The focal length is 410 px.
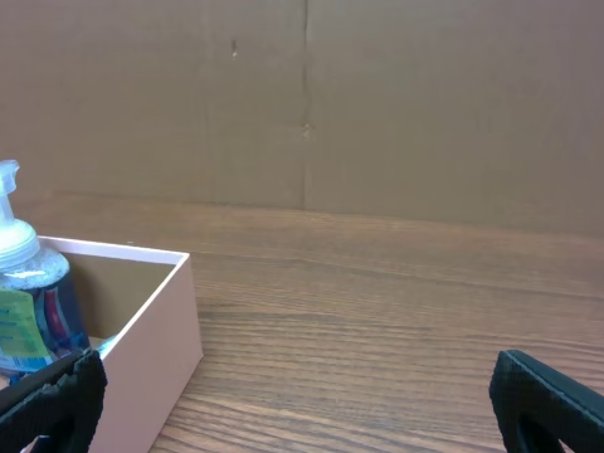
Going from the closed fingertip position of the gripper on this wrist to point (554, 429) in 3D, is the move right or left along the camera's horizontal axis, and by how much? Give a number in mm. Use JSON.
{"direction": "right", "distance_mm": 48}

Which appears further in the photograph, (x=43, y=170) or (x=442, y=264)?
(x=43, y=170)

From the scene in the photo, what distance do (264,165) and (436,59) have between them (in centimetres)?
27.7

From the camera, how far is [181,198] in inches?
26.34

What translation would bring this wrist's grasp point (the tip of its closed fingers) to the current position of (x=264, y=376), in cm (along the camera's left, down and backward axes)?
(2.8, 9.0, -24.3)

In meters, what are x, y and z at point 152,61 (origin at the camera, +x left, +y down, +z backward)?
(0.216, -0.239, -0.581)

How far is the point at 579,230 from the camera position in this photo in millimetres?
590

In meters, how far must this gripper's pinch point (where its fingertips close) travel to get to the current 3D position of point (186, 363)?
0.254

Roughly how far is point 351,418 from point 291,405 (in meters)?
0.046

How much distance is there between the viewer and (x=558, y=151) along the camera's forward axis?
0.549m

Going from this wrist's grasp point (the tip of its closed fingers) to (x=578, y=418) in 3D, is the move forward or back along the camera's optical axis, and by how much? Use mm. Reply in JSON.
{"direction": "back", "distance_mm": 28}

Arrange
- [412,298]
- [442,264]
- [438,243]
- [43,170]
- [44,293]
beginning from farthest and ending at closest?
[43,170], [438,243], [442,264], [412,298], [44,293]

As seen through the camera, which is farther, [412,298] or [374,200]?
[374,200]

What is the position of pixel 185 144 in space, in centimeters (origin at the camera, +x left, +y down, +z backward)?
(18.1, -12.8, -62.8)

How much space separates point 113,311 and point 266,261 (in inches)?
7.82

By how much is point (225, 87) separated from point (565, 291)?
50.1cm

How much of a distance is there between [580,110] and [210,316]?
519mm

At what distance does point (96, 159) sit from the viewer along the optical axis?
662mm

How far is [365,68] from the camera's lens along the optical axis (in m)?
0.543

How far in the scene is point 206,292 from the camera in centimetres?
44.4

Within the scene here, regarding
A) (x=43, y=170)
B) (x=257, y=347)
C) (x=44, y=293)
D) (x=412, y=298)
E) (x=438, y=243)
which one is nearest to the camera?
(x=44, y=293)

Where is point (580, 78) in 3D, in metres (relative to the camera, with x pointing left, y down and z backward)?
(-0.345, -0.183, -0.508)

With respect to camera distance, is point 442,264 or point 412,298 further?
point 442,264

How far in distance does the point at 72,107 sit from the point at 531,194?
70.2cm

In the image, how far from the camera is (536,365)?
82mm

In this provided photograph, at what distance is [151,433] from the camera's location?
10.85 inches

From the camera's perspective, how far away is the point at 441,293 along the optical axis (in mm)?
449
